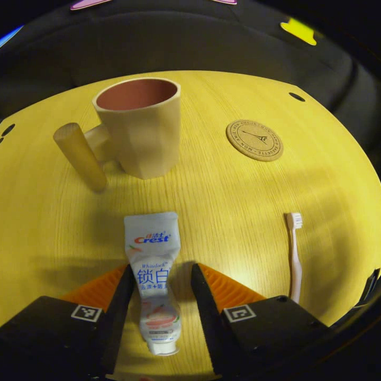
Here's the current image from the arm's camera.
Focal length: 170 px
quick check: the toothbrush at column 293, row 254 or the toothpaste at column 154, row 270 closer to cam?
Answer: the toothpaste
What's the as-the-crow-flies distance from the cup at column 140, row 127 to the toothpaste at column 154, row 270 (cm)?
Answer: approximately 12.2 centimetres
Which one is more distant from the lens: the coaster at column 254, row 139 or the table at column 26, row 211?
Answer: the coaster
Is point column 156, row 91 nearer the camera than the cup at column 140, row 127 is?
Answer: no
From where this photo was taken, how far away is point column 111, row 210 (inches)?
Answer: approximately 6.3 inches
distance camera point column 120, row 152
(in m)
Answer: approximately 0.144 metres
